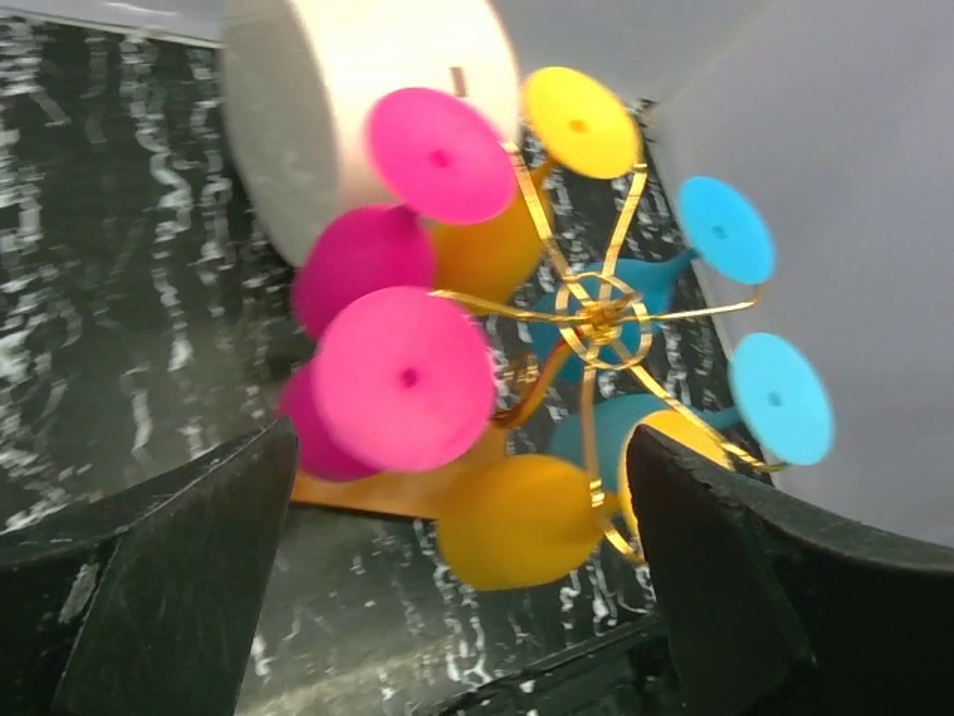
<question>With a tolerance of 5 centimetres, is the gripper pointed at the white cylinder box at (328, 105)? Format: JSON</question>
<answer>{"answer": false}</answer>
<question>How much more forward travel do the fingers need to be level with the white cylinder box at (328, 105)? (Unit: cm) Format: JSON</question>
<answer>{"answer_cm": 29.9}</answer>
